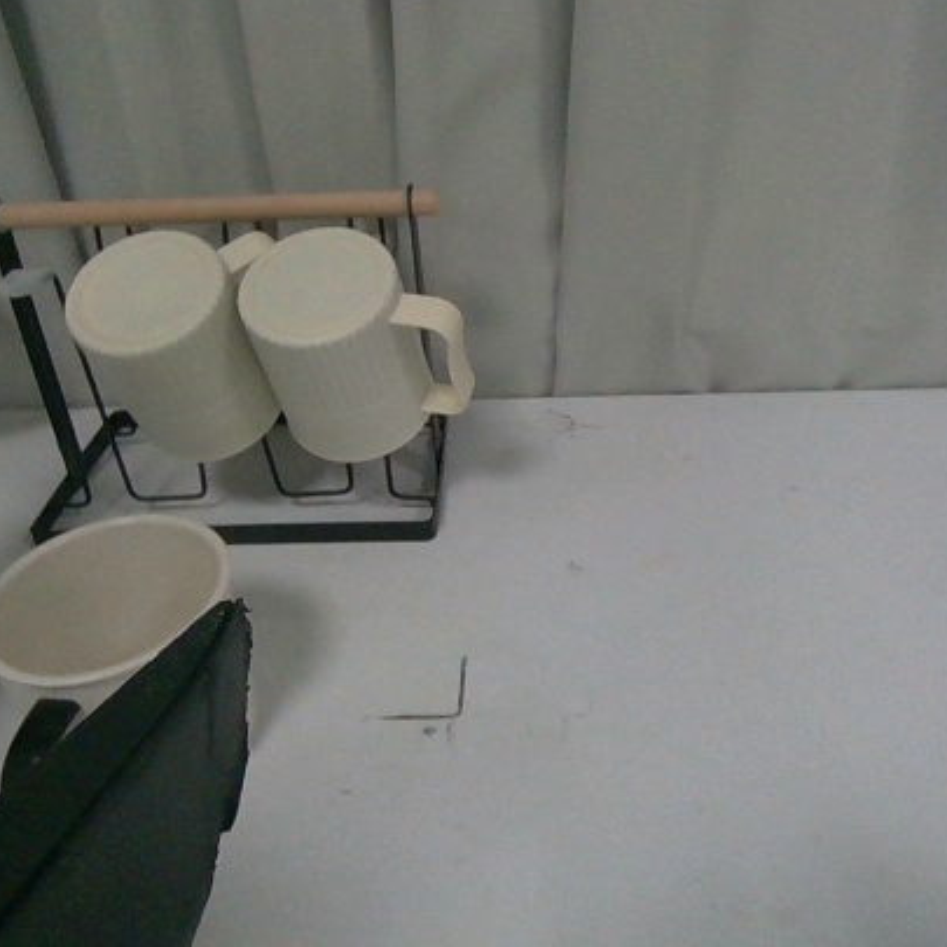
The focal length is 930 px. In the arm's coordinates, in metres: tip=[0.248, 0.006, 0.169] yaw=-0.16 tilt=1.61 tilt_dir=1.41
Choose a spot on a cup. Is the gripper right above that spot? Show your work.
Cup: pixel (335, 326)
Where the gripper would land: below the picture
Offset right in the picture ≈ -0.093 m
Offset up in the picture ≈ 0.303 m
Picture right, in the arm's axes = (cos(yaw), sin(yaw)) = (cos(-0.16), sin(-0.16)) = (0.987, -0.159)
Picture up, in the arm's axes = (-sin(yaw), cos(yaw)) = (0.159, 0.987)
Move = offset right * picture right + offset up * picture up = -0.093 * (0.987, -0.159) + 0.303 * (0.159, 0.987) = (-0.044, 0.314) m
Goal = tip + move = (0.248, 0.006) + (-0.044, 0.314) = (0.204, 0.320) m
Distance to move = sqrt((-0.044)^2 + 0.314^2) = 0.317 m
Lined up (within 0.02 m)? 0.317 >= 0.02, so no
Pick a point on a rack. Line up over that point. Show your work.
Rack: pixel (391, 501)
Where the gripper would land: below the picture
Offset right in the picture ≈ -0.089 m
Offset up in the picture ≈ 0.368 m
Picture right, in the arm's axes = (cos(yaw), sin(yaw)) = (cos(-0.16), sin(-0.16)) = (0.987, -0.159)
Picture up, in the arm's axes = (-sin(yaw), cos(yaw)) = (0.159, 0.987)
Move = offset right * picture right + offset up * picture up = -0.089 * (0.987, -0.159) + 0.368 * (0.159, 0.987) = (-0.029, 0.377) m
Goal = tip + move = (0.248, 0.006) + (-0.029, 0.377) = (0.219, 0.383) m
Distance to move = sqrt((-0.029)^2 + 0.377^2) = 0.378 m
Lined up already (within 0.02 m)? 0.378 >= 0.02, so no
